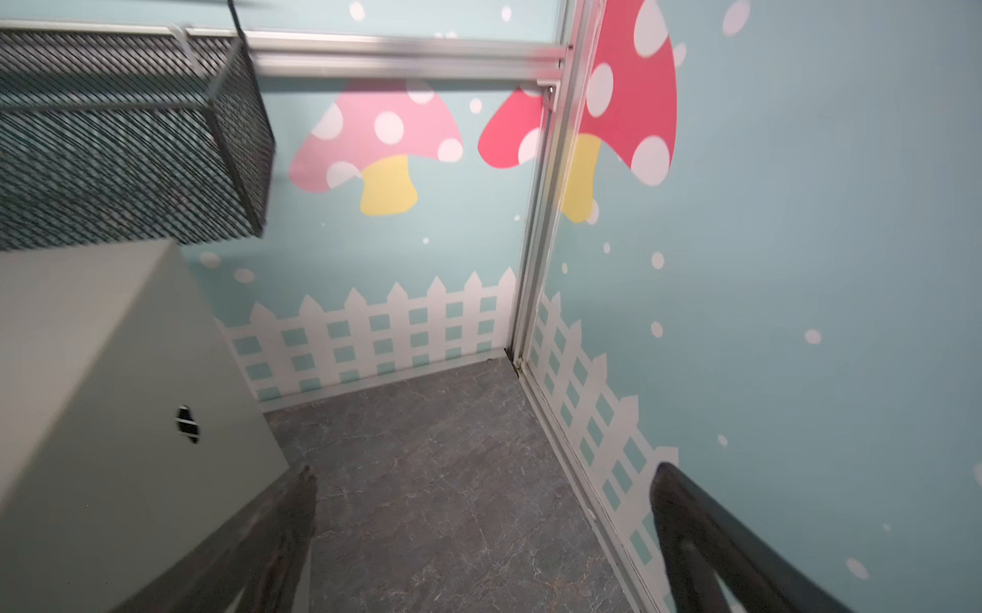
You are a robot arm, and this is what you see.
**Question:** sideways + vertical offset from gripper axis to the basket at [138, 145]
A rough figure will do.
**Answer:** 18 cm to the left, then 7 cm up.

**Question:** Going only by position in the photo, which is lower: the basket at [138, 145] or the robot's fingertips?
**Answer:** The robot's fingertips.

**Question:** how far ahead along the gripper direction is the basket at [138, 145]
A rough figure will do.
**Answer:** Approximately 14 cm.

